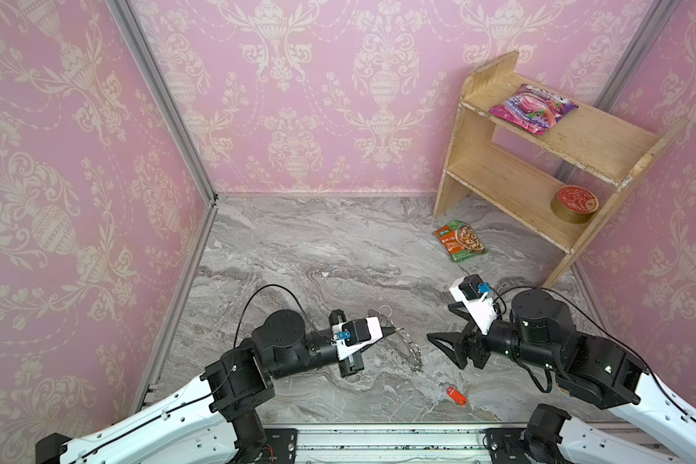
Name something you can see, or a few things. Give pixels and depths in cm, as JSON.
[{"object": "pink snack bag", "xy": [536, 110], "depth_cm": 76.1}, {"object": "red round tin", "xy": [573, 205], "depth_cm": 86.3}, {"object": "green orange snack packet", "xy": [458, 239], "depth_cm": 110.3}, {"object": "wooden shelf", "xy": [549, 166], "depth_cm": 118.8}, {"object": "aluminium base rail", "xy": [464, 455], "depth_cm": 73.9}]
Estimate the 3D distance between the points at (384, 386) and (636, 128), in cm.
80.1
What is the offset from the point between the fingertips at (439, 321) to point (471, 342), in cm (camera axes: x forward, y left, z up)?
-10.5, -2.8, -0.6
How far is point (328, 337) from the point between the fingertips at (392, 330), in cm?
11.8
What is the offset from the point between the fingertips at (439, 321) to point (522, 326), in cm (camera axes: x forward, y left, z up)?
-16.5, -8.1, 3.6
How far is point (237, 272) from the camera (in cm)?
104.0
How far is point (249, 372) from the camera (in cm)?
51.0
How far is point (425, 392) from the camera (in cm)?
82.4
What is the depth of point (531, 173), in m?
1.000
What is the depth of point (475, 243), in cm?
109.1
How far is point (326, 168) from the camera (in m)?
1.193
